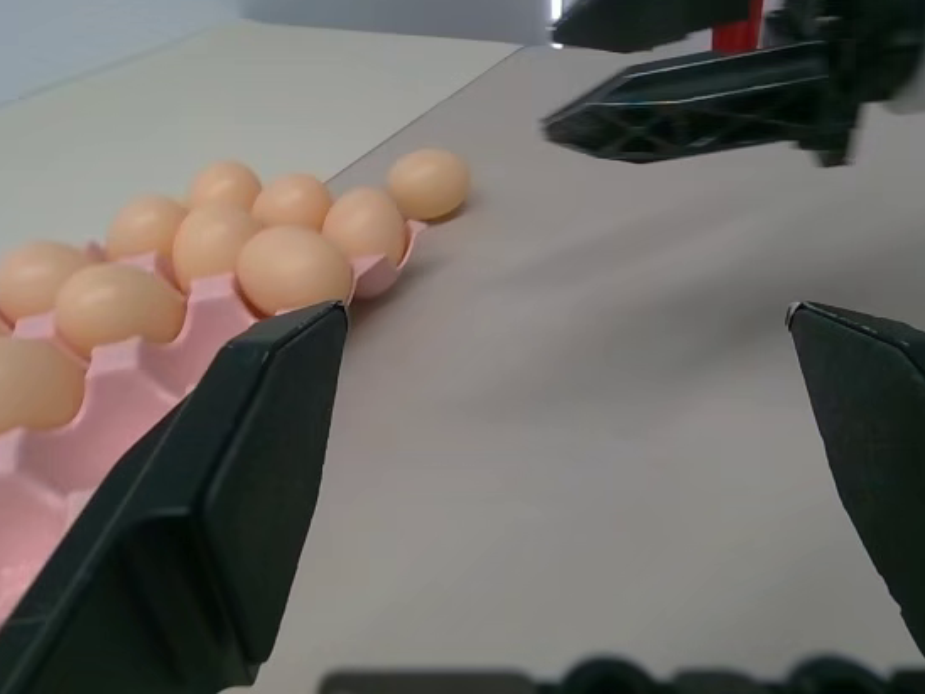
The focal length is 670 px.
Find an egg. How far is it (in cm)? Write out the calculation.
Location: (289, 271)
Opposite edges: (239, 277), (343, 257)
Size in the image = sqrt((343 - 239)^2 + (277 - 257)^2) = 106 px
True size ≈ 4.2 cm
Distance from the camera = focal length * true size / size in the image = 670 * 4.2 / 106 = 26.5 cm
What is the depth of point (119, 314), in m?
0.246
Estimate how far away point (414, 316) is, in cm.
31.1
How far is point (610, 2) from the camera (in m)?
0.232
